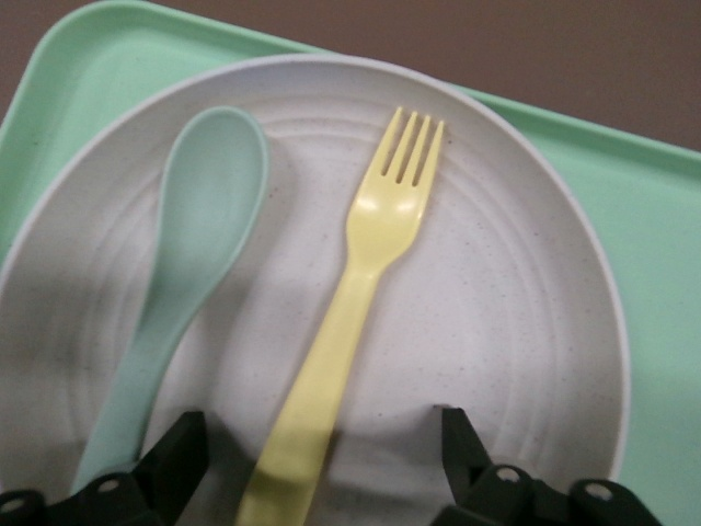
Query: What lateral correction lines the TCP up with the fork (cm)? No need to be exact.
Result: It's 2 cm right.
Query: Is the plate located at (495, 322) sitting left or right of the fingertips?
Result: Looks like right.
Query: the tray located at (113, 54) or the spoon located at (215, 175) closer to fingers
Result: The spoon sits closer.
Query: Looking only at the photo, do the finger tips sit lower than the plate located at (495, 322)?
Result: Yes.
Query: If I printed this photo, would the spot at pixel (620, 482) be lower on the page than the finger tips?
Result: Yes.
